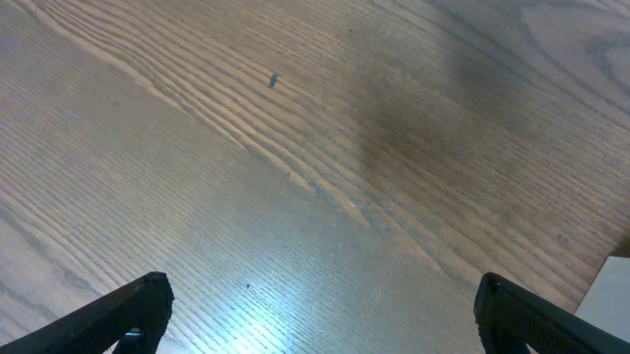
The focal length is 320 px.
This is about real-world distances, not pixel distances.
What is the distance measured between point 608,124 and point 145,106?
1.446ft

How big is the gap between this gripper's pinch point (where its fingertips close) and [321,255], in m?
0.197

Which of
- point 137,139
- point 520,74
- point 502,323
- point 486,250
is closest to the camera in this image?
point 502,323

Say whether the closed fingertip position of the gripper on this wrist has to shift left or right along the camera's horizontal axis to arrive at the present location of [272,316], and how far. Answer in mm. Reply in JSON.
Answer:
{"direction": "left", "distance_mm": 39}

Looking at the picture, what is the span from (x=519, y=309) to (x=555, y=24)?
340 mm

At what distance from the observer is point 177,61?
0.333m

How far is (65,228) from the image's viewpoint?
31.6 cm

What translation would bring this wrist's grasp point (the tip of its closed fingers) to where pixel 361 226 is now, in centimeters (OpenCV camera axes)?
(4.1, 1.0, 19.4)

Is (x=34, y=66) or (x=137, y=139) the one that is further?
(x=34, y=66)

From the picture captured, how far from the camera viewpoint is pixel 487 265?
0.273m

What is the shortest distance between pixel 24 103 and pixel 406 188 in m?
0.412

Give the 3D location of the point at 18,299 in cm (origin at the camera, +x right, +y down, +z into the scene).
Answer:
(-29.2, 11.9, 31.0)

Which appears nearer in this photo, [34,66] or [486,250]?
[486,250]

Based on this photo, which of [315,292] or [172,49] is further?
[172,49]

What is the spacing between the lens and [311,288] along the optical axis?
285 mm

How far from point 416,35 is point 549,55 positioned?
4.87 inches

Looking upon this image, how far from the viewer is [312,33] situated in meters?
0.323

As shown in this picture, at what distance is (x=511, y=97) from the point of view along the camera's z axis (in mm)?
294

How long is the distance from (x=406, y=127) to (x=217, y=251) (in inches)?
8.32

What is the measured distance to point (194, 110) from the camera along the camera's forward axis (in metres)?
0.323

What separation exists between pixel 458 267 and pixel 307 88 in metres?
0.215

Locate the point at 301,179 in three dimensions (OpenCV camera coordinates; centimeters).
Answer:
(-1.5, 0.2, 30.1)

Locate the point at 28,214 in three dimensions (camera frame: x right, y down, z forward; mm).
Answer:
(-295, 38, 323)

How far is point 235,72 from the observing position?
1.065 feet

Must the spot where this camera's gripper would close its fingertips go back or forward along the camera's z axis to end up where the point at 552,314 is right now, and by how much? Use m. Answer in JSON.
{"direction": "back", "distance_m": 0.028}

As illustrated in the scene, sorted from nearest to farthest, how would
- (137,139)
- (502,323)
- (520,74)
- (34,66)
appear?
(502,323), (520,74), (137,139), (34,66)

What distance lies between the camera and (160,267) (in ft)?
0.987
